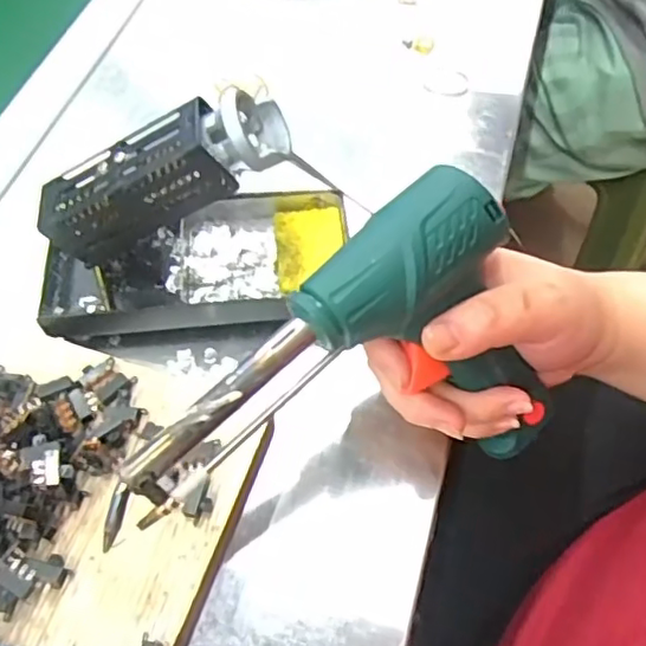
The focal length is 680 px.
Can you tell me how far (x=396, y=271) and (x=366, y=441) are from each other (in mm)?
159

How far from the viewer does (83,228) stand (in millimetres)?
328

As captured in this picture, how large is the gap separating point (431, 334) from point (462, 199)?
5.4cm

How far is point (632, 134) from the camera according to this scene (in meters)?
0.715

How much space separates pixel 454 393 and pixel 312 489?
0.396ft

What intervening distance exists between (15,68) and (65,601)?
112.8 centimetres

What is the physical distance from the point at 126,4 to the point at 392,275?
406mm

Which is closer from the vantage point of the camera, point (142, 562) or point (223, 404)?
point (223, 404)

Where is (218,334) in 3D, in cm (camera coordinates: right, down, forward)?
(-5.8, 0.6, 37.6)

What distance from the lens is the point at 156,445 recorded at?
243mm

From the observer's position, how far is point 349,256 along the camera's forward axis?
25.9 centimetres

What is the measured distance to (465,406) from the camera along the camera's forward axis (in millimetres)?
305

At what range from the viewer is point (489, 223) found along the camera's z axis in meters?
0.266

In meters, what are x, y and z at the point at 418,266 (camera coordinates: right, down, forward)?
(0.036, -0.021, 0.258)

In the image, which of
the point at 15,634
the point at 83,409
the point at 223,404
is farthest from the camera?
the point at 83,409

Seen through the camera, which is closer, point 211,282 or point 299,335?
point 299,335

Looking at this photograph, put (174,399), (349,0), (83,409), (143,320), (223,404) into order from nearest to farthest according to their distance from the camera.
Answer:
(223,404) < (83,409) < (143,320) < (174,399) < (349,0)

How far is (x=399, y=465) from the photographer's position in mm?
385

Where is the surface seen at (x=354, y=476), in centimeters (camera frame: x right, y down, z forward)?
(1.8, 8.7, 38.8)

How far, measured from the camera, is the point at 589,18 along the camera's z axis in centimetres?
75.9

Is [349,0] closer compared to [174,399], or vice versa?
[174,399]

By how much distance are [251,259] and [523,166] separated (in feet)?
1.618

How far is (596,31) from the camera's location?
738 millimetres
